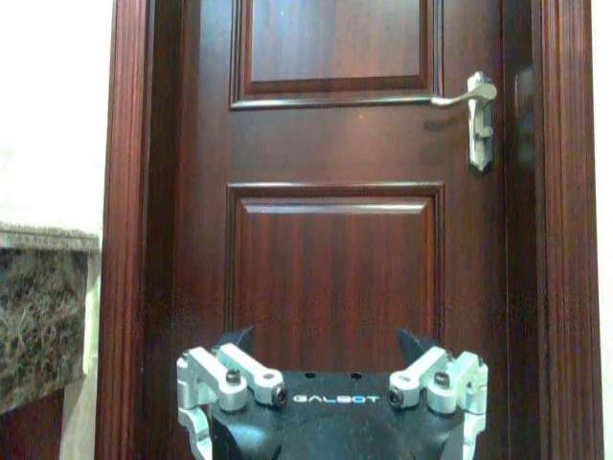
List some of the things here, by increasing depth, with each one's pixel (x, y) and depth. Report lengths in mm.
dark marble countertop: [11, 236], 418 mm
silver door handle: [481, 92], 595 mm
brown wooden door: [324, 209], 663 mm

